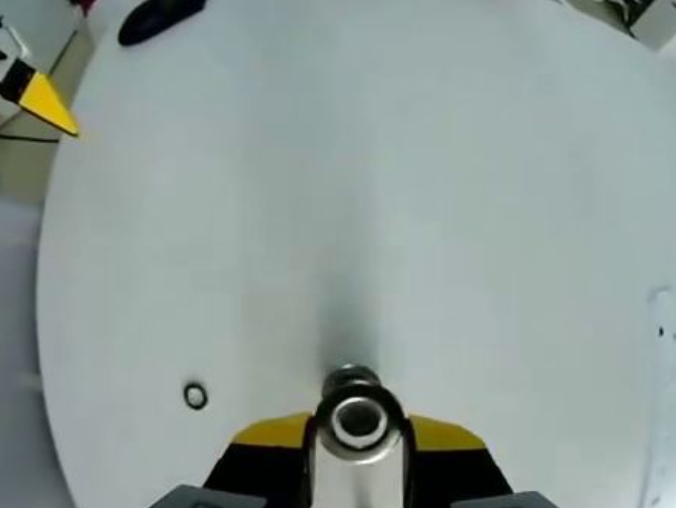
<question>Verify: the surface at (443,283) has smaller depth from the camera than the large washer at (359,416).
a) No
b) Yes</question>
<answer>a</answer>
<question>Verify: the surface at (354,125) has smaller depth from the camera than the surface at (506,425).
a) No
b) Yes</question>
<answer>a</answer>
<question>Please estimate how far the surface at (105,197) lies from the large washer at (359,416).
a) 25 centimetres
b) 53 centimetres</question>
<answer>a</answer>
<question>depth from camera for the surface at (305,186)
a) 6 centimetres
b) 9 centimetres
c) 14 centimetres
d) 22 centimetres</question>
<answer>d</answer>
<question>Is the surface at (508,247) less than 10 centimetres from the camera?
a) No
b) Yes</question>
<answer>a</answer>
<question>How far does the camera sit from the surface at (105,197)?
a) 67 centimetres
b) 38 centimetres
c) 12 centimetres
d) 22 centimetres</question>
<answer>d</answer>
